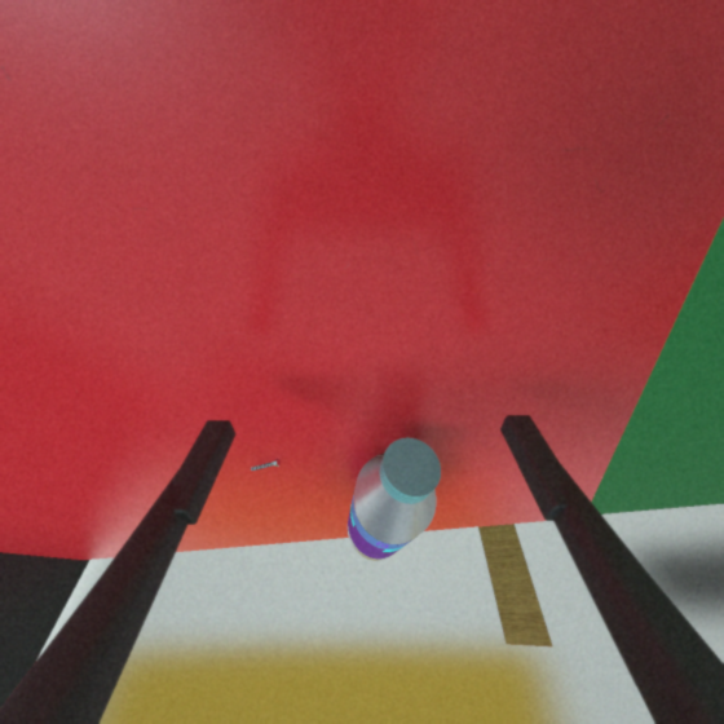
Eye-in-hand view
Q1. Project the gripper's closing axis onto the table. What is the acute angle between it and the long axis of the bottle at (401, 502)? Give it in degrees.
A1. About 84 deg.

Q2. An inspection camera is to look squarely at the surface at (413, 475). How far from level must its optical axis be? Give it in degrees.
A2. About 0 deg.

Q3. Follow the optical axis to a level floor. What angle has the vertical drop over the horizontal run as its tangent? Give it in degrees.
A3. About 41 deg.

